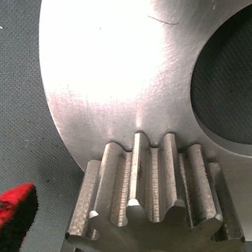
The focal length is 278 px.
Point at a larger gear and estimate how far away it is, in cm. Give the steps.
Pixel: (155, 227)
Edge pixels: (73, 213), (234, 213)
Size in pixels = 234 - 73 = 161 px
Physical size: about 4.3 cm
Depth = focal length * physical size / size in pixels = 278 * 4.3 / 161 = 7.4 cm
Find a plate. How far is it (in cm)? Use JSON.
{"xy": [121, 57], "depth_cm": 7.5}
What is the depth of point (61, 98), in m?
0.083
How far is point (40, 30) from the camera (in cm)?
7.3
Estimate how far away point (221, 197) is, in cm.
7.9
